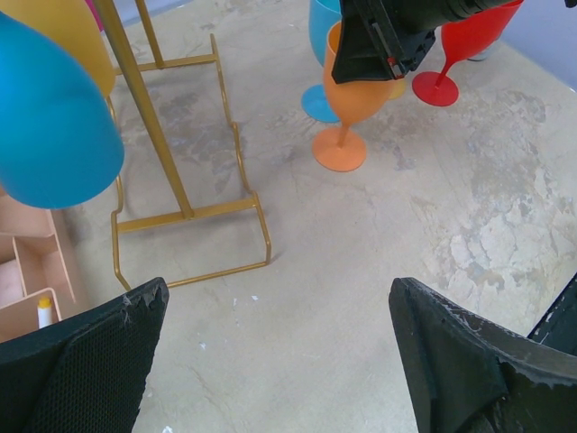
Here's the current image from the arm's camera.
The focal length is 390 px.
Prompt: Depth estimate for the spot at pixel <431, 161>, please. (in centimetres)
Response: 52.6

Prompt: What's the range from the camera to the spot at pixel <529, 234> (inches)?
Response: 18.9

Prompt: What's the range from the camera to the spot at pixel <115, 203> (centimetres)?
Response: 46.5

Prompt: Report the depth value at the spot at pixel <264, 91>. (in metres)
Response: 0.568

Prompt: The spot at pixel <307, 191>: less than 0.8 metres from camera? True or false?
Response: true

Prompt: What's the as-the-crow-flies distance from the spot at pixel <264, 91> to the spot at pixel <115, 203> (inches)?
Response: 10.2

